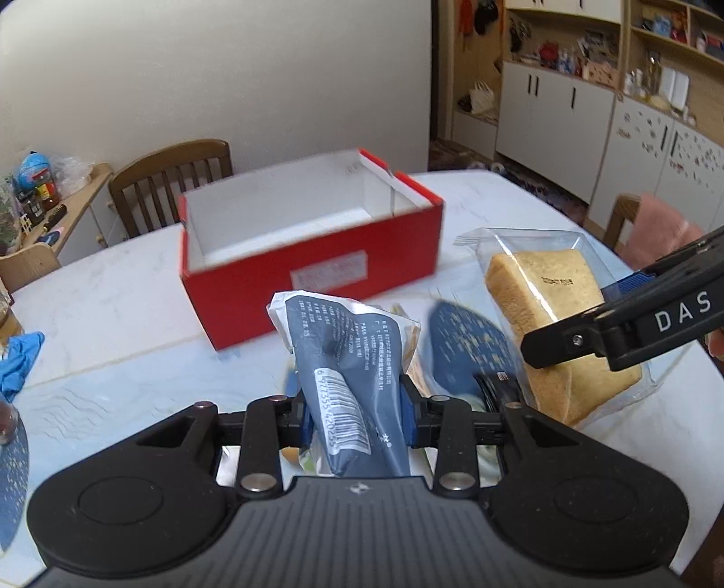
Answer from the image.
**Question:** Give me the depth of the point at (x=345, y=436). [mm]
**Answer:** 94 millimeters

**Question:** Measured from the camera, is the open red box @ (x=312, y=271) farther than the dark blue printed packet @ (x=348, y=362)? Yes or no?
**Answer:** yes

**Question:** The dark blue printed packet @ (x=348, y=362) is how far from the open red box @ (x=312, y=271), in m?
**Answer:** 0.213 meters

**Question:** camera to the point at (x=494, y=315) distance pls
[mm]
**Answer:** 374 millimeters

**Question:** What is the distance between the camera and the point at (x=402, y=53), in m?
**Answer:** 1.072 meters

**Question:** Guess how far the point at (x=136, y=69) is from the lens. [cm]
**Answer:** 73.5 centimeters

